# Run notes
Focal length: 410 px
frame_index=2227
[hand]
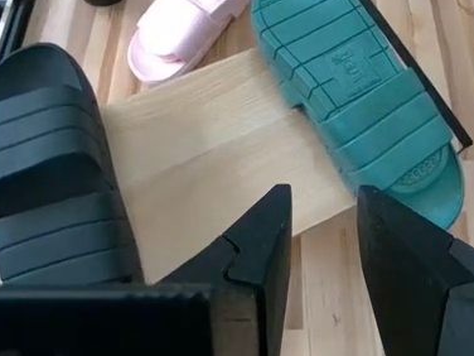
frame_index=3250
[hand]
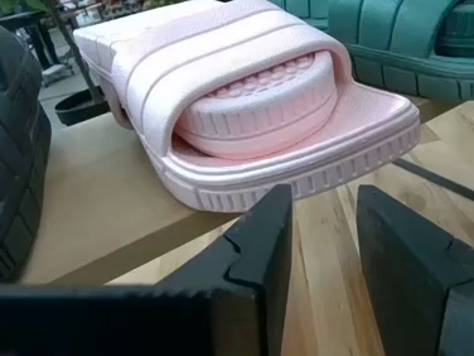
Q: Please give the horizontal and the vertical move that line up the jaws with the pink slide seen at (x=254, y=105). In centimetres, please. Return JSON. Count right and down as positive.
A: {"right_cm": -2.4, "down_cm": -1.6}
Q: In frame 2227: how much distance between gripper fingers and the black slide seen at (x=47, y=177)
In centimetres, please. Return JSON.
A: {"estimate_cm": 27.4}
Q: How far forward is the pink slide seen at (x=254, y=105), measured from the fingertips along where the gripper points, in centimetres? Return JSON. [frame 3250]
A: {"estimate_cm": 4.3}
